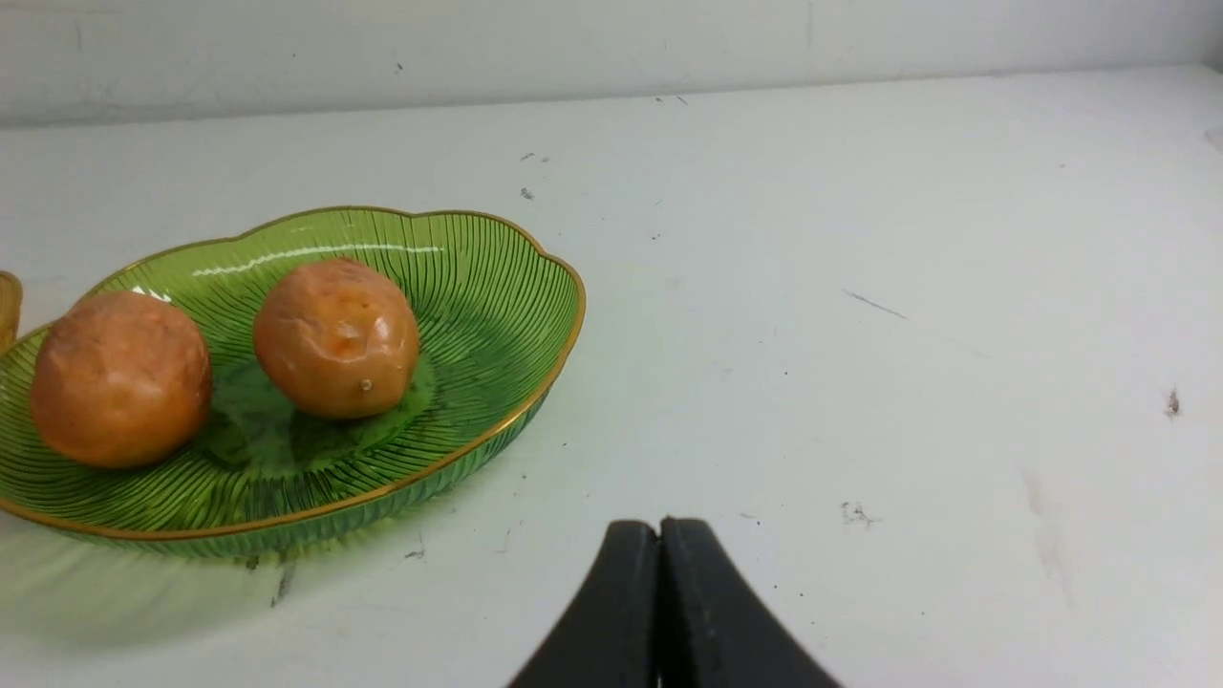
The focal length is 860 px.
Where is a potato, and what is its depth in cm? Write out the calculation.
Location: (337, 337)
Opposite edges: (256, 355), (417, 324)
Apparent span = sqrt((417 - 256)^2 + (355 - 324)^2) = 164 px
Real span: about 6.7 cm
Depth = focal length * real span / apparent span = 860 * 6.7 / 164 = 35.1 cm
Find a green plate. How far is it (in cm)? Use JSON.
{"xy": [282, 479], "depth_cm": 35.6}
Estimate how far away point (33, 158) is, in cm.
70.5
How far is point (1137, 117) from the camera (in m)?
0.647
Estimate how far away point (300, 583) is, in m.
0.312
